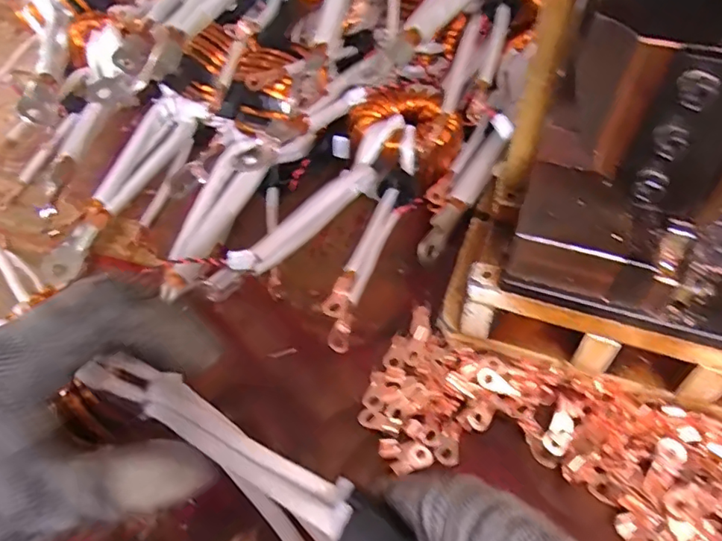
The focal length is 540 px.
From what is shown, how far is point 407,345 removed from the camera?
13.13 inches

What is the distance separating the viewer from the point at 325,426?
0.998 ft

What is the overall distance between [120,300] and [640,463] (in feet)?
0.869

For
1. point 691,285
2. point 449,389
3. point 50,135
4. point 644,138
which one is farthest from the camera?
point 50,135

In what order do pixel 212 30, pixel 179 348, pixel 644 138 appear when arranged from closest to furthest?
pixel 644 138 < pixel 179 348 < pixel 212 30

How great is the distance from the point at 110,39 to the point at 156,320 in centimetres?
37.6

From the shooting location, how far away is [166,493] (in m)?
0.169

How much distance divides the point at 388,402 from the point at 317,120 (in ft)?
0.677

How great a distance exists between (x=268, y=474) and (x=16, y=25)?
653 mm

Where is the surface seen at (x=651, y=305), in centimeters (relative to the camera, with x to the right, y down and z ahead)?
(14.1, 1.7, 25.9)

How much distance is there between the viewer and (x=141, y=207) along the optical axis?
42.3 cm

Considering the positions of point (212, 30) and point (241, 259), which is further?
point (212, 30)

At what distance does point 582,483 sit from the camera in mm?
277

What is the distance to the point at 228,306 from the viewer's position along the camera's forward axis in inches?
13.92

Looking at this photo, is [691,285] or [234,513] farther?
[234,513]

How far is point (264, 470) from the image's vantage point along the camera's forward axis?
0.233m

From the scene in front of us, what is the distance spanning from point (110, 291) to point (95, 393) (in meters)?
0.108

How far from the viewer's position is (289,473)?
230mm

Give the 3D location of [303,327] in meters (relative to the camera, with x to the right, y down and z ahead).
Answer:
(-0.037, 0.037, 0.350)

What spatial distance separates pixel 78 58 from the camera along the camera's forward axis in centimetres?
45.3

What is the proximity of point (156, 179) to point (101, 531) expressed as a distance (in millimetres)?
258

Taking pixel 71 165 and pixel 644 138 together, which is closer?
pixel 644 138

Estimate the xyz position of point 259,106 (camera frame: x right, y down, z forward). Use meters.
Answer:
(-0.074, -0.120, 0.393)
